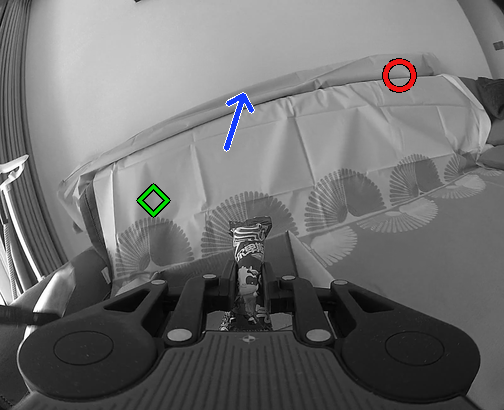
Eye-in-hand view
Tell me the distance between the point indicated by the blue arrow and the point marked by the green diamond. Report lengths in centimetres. That's roughly 46.1 cm.
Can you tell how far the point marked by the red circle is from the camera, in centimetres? 67.5 cm, roughly.
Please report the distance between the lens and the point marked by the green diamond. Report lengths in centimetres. 67.7 cm, roughly.
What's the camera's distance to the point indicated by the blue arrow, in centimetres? Its depth is about 74.0 cm.
